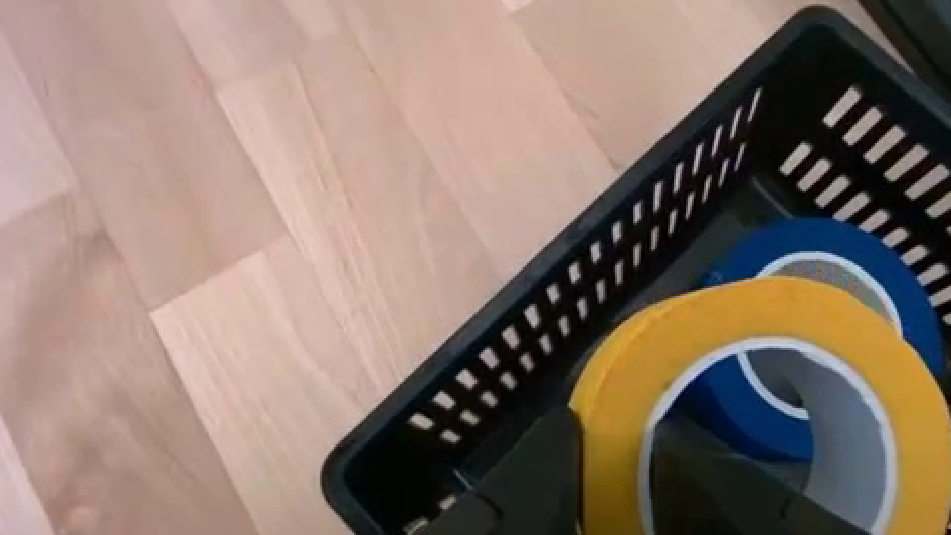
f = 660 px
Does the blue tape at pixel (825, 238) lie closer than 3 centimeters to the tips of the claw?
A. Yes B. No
B. No
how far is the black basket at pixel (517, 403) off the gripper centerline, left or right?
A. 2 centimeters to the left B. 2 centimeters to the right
A. 2 centimeters to the left
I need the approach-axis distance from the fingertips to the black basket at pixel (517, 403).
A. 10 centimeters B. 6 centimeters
B. 6 centimeters
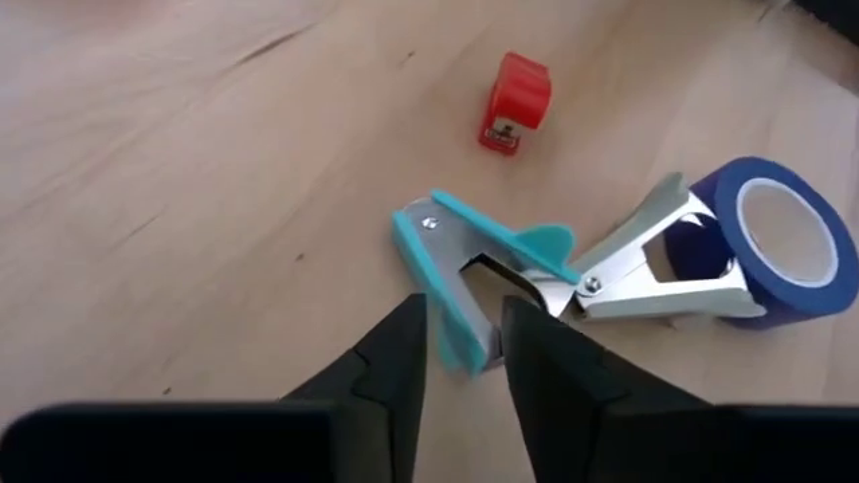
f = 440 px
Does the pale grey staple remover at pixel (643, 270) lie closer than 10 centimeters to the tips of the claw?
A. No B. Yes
B. Yes
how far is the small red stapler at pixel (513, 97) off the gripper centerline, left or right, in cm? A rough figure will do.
2 centimeters to the right.
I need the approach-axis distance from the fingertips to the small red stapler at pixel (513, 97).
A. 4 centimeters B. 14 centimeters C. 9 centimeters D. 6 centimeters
D. 6 centimeters
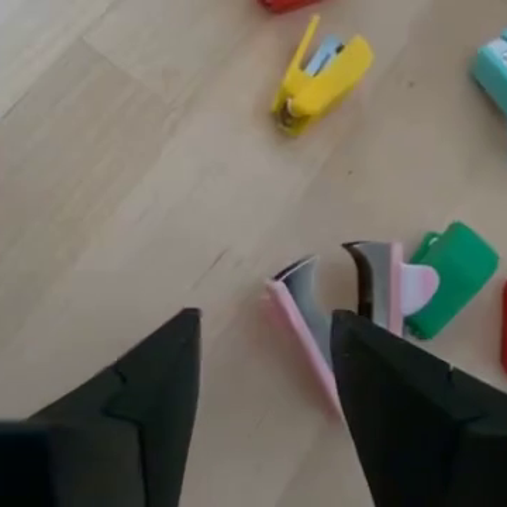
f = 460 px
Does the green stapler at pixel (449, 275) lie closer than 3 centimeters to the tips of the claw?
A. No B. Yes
A. No
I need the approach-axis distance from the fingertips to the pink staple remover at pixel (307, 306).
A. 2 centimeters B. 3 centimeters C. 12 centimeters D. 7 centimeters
B. 3 centimeters
